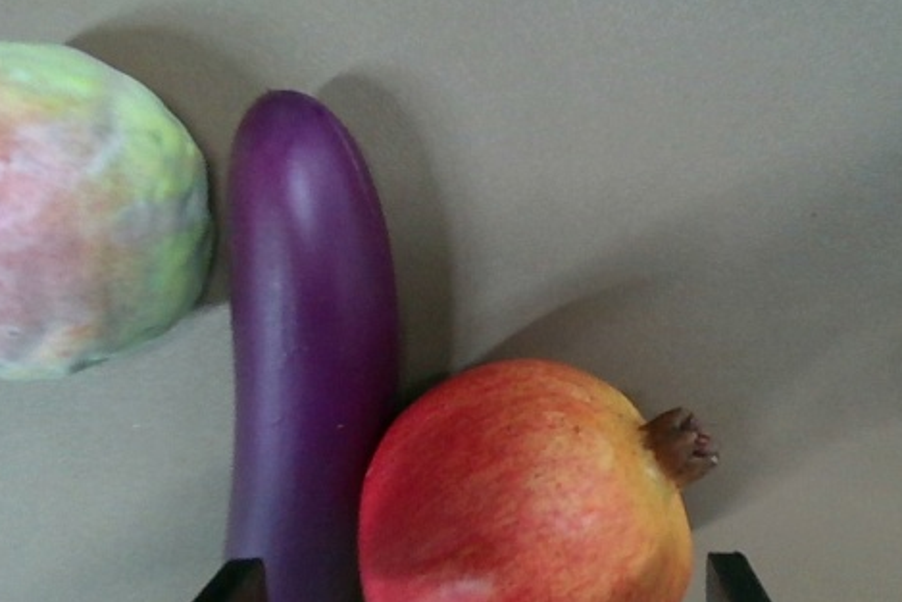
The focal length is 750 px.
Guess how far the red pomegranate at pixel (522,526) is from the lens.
14.4 cm

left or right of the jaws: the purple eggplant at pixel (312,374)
left

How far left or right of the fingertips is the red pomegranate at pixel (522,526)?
right 0.8 cm

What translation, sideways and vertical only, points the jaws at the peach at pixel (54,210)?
left 7.9 cm / up 7.9 cm

